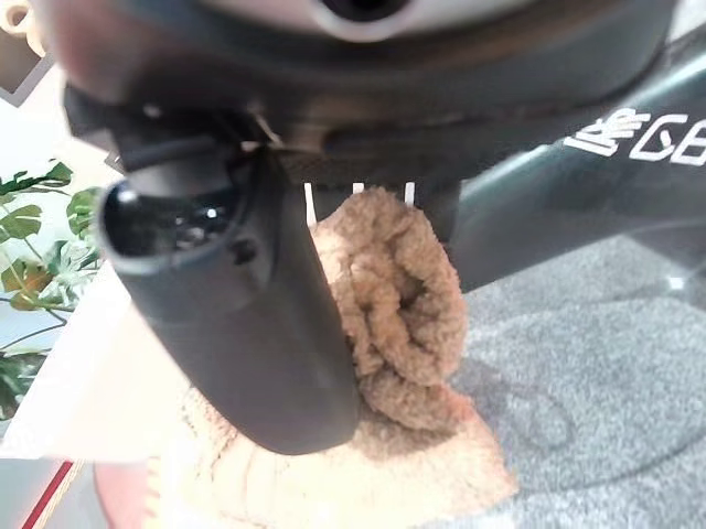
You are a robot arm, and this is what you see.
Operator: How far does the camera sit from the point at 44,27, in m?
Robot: 0.042
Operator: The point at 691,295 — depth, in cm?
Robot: 13.9
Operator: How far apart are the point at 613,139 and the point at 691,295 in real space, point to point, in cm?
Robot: 7.4
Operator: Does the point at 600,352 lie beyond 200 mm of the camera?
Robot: No.
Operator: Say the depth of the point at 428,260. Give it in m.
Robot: 0.084
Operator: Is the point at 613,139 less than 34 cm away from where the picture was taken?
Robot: Yes.
